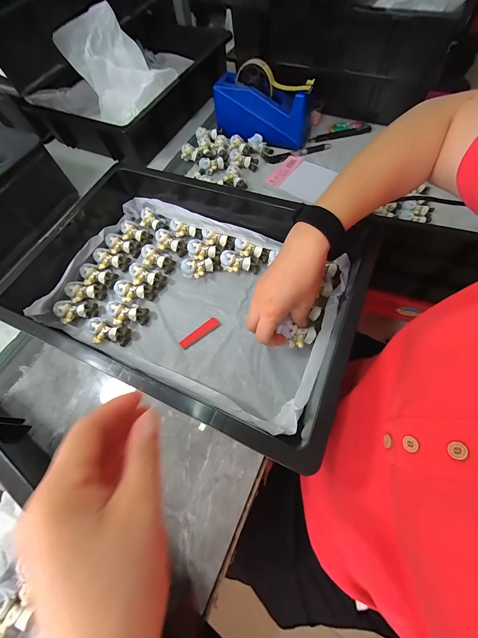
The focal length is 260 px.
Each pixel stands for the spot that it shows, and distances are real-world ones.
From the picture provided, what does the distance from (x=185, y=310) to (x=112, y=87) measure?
0.519 metres

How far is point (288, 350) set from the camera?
0.356m

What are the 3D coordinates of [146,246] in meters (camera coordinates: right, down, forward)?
(-0.154, -0.123, 0.423)

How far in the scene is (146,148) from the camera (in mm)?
548

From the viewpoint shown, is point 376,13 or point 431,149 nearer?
point 431,149

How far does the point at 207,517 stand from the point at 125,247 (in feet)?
1.334

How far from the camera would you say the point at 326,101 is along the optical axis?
0.497 meters

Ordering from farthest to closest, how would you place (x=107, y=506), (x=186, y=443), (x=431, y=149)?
(x=186, y=443)
(x=431, y=149)
(x=107, y=506)

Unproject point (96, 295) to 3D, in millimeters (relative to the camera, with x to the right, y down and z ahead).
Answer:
(-229, -39, 411)

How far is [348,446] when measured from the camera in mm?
287

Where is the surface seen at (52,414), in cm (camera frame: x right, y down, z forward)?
(-25.0, 12.7, 34.9)

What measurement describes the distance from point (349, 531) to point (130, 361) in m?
0.320

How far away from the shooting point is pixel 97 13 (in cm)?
46.3

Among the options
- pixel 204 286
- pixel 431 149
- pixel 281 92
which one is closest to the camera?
pixel 431 149

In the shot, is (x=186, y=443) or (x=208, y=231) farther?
(x=208, y=231)

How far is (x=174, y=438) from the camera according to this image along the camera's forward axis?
1.070 feet

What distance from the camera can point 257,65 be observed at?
0.441 metres

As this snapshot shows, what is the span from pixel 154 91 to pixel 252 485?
2.336 ft

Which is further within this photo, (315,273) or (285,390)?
(285,390)

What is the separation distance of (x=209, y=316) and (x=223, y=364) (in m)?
0.079

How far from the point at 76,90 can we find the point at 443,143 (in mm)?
759

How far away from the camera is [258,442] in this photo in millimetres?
238

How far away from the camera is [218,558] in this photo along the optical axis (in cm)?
27.9
